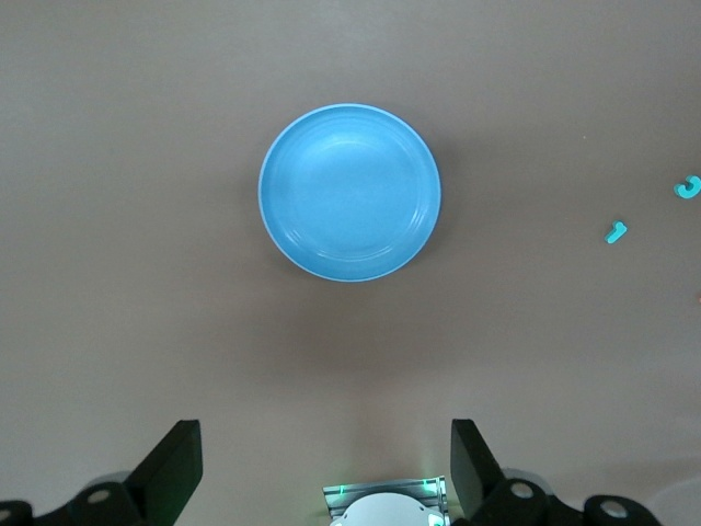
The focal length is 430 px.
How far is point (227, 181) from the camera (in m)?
0.480
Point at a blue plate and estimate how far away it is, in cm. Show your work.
Pixel: (348, 186)
Edges: (259, 192), (439, 192)
Apparent size = 439 - 259 = 180 px
Actual size ≈ 19.7 cm
Distance from the camera = focal length × actual size / apparent size = 430 × 19.7 / 180 = 47.1 cm
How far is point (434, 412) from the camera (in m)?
0.610
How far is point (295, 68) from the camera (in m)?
0.433
